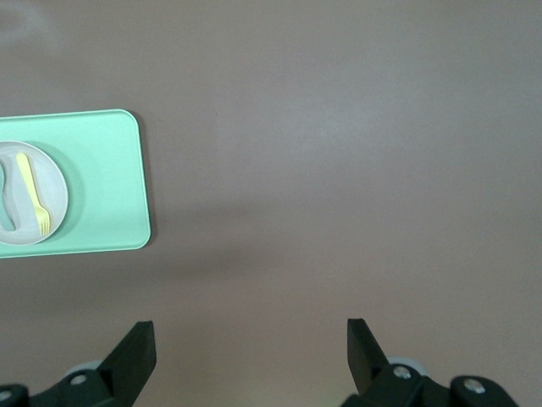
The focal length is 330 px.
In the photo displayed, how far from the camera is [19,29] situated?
23.28 inches

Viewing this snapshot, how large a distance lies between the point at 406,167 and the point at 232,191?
33.4 centimetres

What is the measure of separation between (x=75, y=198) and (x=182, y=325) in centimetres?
32.6

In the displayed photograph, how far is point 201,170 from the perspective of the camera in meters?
0.625

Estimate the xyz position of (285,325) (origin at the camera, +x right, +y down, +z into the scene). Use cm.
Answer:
(2.6, 24.5, 66.6)

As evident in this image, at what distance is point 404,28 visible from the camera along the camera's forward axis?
58.9 centimetres

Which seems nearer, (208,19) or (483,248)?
(208,19)

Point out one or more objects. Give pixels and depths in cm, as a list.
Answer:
- fork (35,195): 62.3 cm
- plate (52,181): 62.1 cm

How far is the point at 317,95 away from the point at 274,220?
0.248m

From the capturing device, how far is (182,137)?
61.6 centimetres

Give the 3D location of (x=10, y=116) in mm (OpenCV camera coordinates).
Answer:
(-494, -166, 611)

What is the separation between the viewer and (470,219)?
0.635 m

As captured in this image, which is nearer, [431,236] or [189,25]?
[189,25]

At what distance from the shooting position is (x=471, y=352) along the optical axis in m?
0.673

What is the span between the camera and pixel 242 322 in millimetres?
666

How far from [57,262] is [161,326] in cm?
24.4

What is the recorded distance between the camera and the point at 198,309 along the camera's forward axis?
66.2cm
